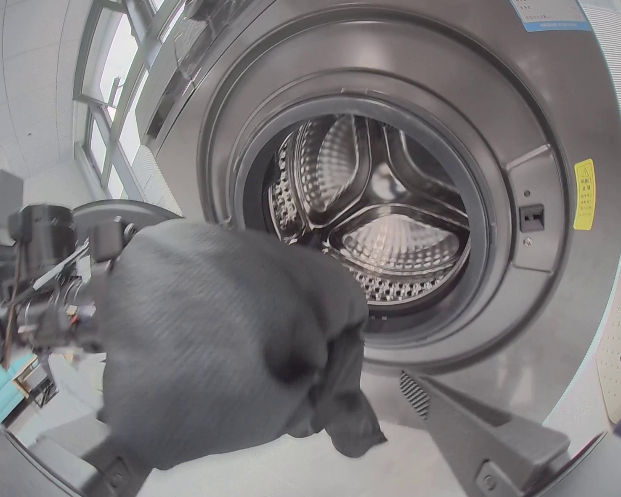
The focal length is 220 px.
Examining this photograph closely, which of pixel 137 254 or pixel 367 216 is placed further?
pixel 367 216

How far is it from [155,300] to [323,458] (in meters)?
0.578

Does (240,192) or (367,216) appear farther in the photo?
(367,216)

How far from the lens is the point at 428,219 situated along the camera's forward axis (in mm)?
457

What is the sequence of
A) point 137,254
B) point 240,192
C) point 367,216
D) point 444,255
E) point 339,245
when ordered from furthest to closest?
1. point 339,245
2. point 367,216
3. point 444,255
4. point 240,192
5. point 137,254

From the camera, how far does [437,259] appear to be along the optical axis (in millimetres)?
463

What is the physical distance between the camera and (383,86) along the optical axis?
150mm

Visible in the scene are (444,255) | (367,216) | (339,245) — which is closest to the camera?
(444,255)

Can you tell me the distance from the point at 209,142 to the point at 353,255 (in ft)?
1.436

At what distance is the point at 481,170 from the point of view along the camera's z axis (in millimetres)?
143

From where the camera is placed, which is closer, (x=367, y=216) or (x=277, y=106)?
(x=277, y=106)

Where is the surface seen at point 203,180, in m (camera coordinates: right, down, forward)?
(-0.165, -0.108, 0.312)

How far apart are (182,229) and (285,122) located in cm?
16.1

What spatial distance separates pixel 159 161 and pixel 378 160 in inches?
17.21

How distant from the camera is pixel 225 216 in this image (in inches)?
13.24

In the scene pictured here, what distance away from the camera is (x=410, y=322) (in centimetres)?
27.6

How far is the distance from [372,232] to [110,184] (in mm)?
3848

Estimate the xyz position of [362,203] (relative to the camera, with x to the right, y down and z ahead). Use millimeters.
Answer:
(124, -109, 517)

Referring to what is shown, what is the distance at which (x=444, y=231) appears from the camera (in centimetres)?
45.3

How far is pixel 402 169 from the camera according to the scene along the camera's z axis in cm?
42.4

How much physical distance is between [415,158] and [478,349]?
0.361 meters

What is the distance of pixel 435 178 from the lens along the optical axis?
1.328 feet

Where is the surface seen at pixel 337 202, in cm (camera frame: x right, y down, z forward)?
(6.9, -11.8, 55.8)
